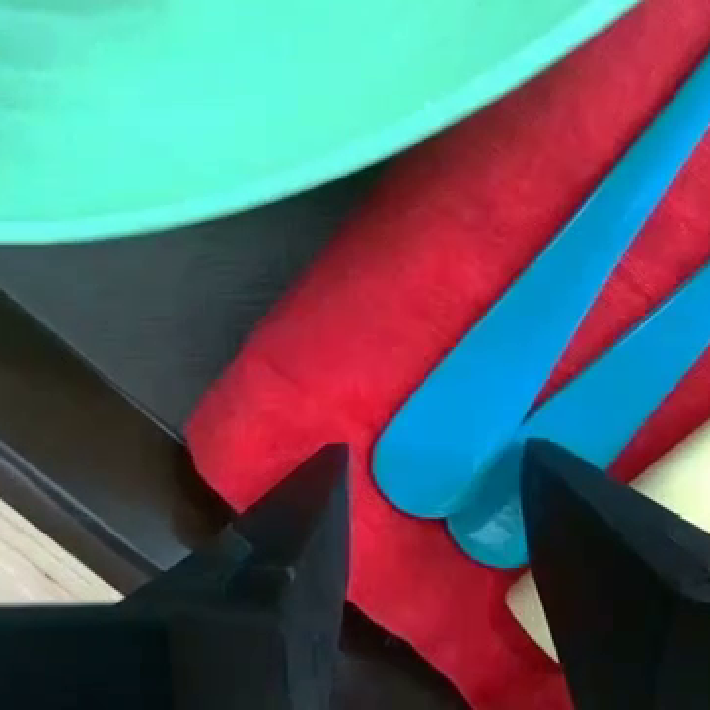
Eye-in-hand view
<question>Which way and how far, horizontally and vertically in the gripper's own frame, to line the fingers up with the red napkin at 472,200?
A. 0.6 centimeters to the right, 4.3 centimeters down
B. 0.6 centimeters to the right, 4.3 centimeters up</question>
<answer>B. 0.6 centimeters to the right, 4.3 centimeters up</answer>
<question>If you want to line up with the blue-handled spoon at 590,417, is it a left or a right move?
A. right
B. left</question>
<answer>A. right</answer>
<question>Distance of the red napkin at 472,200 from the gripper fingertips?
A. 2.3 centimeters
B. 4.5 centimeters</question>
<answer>B. 4.5 centimeters</answer>
